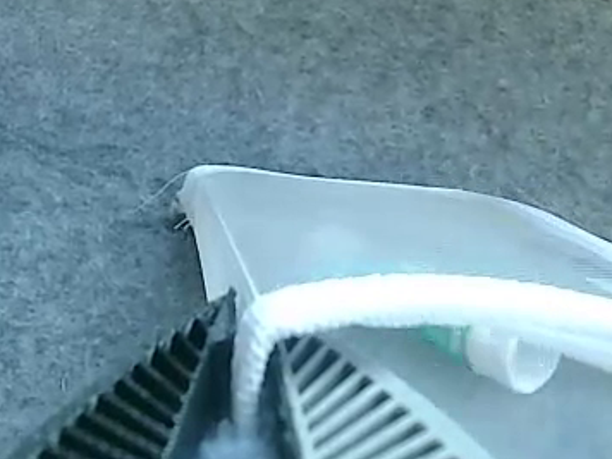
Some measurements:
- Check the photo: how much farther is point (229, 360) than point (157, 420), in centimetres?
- 2.1cm
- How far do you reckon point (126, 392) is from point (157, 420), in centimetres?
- 0.8cm
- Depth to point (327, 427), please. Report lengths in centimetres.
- 10.6cm
